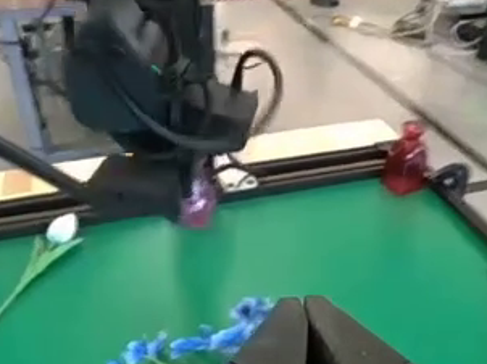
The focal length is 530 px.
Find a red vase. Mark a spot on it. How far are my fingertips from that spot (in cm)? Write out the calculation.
Where the fingertips would meet: pixel (303, 322), depth: about 10.9 cm
Red vase: pixel (407, 169), depth: about 82.0 cm
Ahead = object depth - fingertip depth = 82.0 - 10.9 = 71.1 cm
Right of the fingertips: about 23.1 cm
Down from the fingertips: about -11.7 cm
Total distance = sqrt(ahead^2 + right^2 + down^2) = sqrt(71.1^2 + 23.1^2 + (-11.7)^2) = 75.7 cm
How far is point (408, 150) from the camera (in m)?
0.806
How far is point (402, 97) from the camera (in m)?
3.081
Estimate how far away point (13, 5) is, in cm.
171.2
